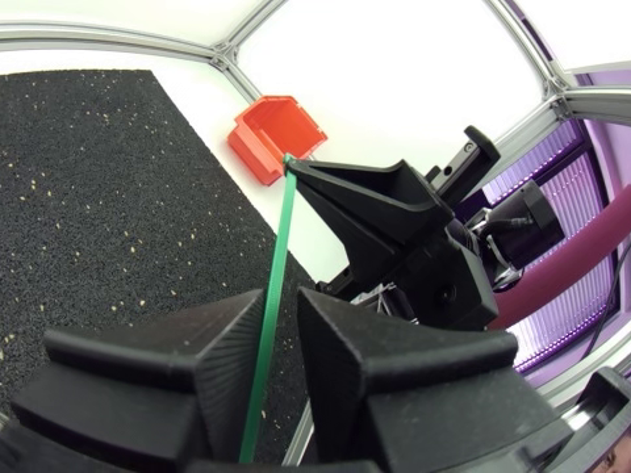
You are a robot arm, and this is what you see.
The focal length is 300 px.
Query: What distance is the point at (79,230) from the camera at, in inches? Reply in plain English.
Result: The range from the camera to the point at (79,230) is 8.8 inches.
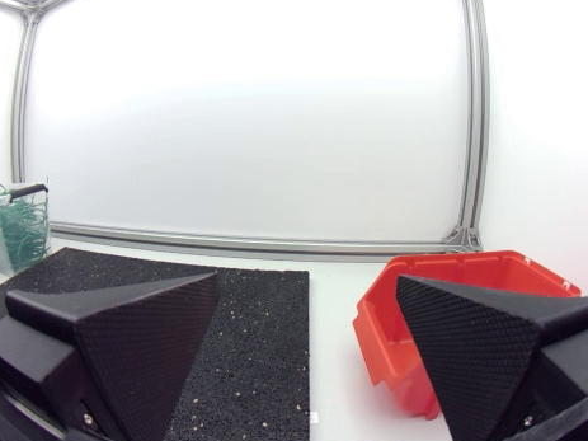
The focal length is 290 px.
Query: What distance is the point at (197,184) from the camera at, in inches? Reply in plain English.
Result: The range from the camera to the point at (197,184) is 24.8 inches.
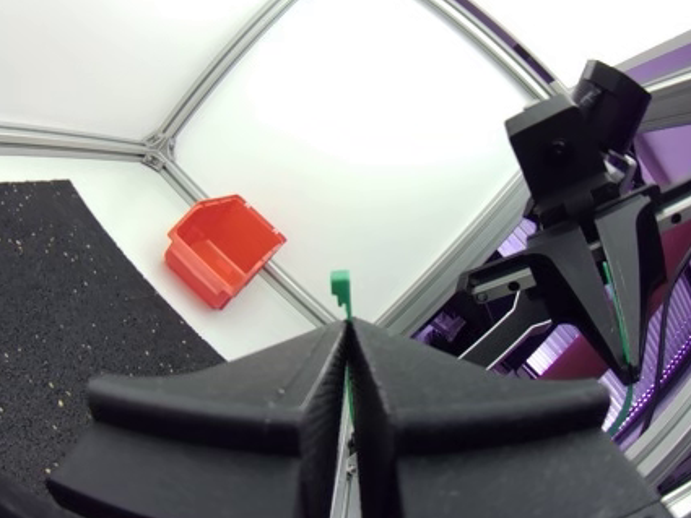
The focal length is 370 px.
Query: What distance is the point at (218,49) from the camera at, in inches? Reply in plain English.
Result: The range from the camera to the point at (218,49) is 29.3 inches.
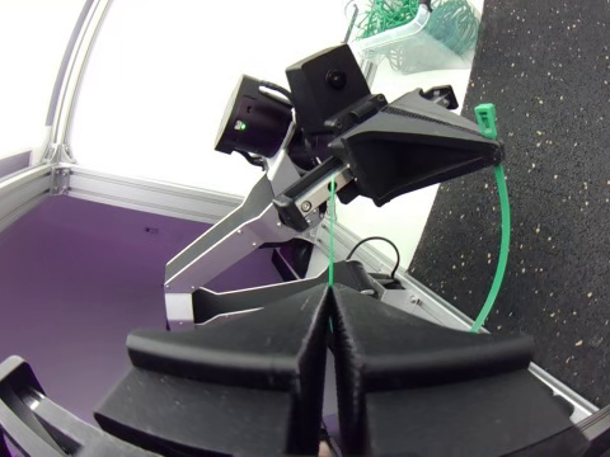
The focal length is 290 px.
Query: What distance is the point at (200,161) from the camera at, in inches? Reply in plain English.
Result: The range from the camera to the point at (200,161) is 26.5 inches.
